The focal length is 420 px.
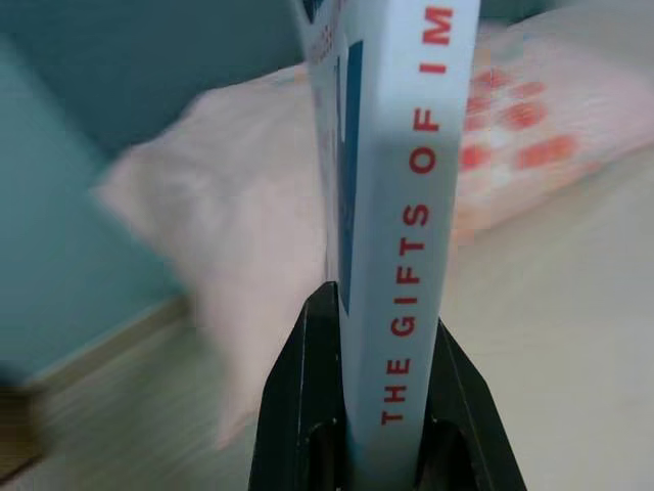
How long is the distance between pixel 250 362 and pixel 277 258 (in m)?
0.09

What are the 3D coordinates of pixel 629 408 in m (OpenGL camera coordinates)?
(0.230, -0.127, -0.316)

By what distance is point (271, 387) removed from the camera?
0.07m

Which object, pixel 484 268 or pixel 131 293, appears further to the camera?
pixel 131 293

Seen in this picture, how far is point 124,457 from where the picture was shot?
0.80 metres

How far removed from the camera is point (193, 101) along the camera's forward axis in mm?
517

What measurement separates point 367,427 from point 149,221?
489mm

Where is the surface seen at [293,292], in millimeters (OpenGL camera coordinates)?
(-27, -43, -346)

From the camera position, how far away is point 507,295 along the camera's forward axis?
400 millimetres

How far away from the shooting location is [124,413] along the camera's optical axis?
83.9cm

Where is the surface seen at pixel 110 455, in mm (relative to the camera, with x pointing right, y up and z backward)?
(-415, -414, -804)

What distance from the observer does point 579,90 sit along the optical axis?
17.67 inches

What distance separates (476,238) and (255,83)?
0.32 meters

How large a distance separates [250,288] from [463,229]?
0.21 meters

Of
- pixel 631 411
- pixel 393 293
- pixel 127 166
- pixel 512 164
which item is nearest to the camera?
pixel 393 293

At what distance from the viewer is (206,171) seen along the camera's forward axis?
414 millimetres

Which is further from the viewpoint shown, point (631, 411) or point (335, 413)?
point (631, 411)

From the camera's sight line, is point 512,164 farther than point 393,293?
Yes

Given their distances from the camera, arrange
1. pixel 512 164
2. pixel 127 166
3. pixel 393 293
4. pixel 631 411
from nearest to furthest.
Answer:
1. pixel 393 293
2. pixel 631 411
3. pixel 512 164
4. pixel 127 166

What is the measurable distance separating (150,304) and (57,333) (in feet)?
0.56

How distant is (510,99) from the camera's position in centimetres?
43.2

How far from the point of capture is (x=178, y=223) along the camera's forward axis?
412 mm

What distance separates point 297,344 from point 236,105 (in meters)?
0.45
